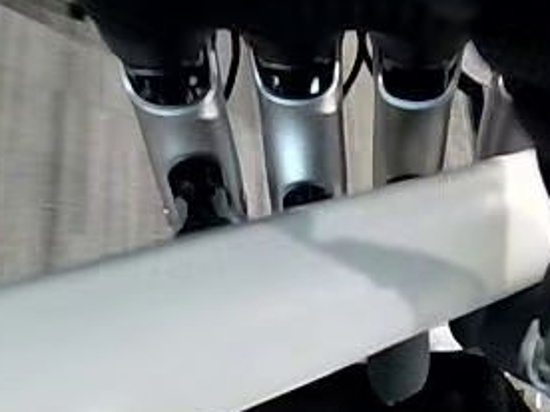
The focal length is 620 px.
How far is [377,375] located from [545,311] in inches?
2.08

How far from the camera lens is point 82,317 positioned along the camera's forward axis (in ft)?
0.28

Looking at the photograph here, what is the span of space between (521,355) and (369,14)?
2.70 inches

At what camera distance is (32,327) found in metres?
0.09

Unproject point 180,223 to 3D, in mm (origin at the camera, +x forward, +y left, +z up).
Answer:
(128, 18, -4)

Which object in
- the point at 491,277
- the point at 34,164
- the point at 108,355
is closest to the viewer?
the point at 108,355

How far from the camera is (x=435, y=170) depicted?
0.12m

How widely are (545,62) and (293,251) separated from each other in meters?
0.05

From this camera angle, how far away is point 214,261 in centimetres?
9.5

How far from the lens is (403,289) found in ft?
0.34

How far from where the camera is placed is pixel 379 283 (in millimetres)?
101

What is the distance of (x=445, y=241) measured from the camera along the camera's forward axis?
4.13 inches

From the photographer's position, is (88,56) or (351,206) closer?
(351,206)

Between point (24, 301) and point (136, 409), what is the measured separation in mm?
21

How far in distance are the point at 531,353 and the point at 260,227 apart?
0.05m

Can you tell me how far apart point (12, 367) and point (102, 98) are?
0.89m

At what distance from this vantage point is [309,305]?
0.318 feet

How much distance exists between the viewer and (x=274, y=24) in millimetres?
71

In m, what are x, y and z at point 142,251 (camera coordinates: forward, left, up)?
(0.096, 0.019, -0.007)

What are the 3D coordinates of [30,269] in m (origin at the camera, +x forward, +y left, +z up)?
(0.793, 0.288, -0.080)

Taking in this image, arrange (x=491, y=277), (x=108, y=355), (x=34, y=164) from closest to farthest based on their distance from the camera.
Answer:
(x=108, y=355) < (x=491, y=277) < (x=34, y=164)

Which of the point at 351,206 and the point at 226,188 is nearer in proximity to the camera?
the point at 351,206
